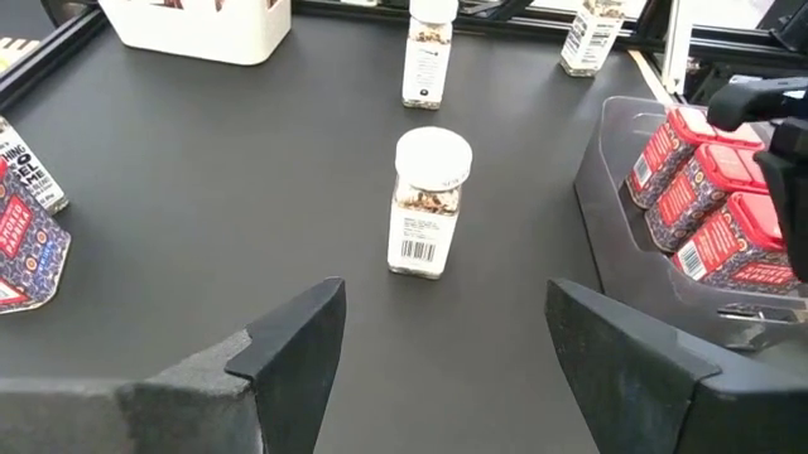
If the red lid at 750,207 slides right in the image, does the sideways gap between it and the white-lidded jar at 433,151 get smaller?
no
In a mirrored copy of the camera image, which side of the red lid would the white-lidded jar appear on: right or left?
right
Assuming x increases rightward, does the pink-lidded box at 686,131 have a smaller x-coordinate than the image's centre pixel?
no
